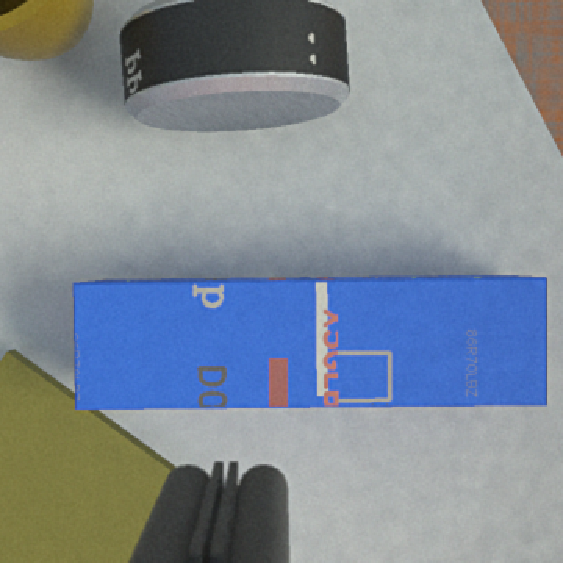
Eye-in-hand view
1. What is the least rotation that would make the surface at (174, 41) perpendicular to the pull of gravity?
About 26°.
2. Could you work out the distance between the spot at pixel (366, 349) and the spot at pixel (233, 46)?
About 11.7 cm.
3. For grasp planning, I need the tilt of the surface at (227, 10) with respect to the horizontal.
About 1°.
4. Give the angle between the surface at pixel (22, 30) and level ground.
About 90°.
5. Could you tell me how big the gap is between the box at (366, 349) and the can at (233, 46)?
About 6.1 cm.
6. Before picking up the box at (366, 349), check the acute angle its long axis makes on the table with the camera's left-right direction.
About 1°.
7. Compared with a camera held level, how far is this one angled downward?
About 89°.
